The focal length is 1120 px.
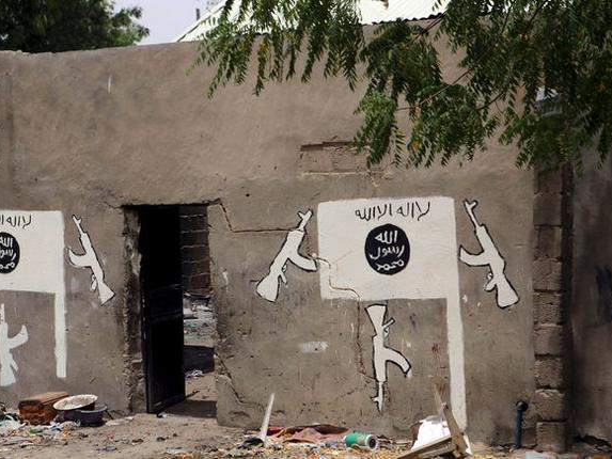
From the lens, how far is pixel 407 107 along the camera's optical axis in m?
7.92

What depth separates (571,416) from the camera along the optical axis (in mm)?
8385

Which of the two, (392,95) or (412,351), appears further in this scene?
(412,351)

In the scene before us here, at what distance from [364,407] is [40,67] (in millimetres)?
4186

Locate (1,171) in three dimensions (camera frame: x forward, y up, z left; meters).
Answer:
(10.18, 0.53, 2.79)

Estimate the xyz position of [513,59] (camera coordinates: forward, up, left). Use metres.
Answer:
(6.59, 0.99, -1.21)

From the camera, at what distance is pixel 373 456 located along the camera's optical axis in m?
8.38

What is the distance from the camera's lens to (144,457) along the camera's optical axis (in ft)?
28.2

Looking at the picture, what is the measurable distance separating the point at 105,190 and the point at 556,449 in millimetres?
4354

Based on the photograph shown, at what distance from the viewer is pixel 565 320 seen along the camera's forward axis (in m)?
8.25

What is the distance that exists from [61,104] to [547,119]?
4.97m

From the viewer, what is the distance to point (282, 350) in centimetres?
920

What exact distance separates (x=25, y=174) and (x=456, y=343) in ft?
13.8

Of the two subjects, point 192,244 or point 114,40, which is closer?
point 192,244

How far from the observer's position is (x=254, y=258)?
30.4ft

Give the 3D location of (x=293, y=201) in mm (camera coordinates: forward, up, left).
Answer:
(9081, 229, 104)

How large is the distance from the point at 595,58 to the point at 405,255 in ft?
9.23

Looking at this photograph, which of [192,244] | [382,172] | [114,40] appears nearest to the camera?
[382,172]

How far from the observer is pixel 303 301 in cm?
911

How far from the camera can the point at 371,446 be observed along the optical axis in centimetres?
862

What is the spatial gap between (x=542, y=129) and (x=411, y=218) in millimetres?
2388

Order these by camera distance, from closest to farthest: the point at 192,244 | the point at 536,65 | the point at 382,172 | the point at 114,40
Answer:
the point at 536,65, the point at 382,172, the point at 192,244, the point at 114,40
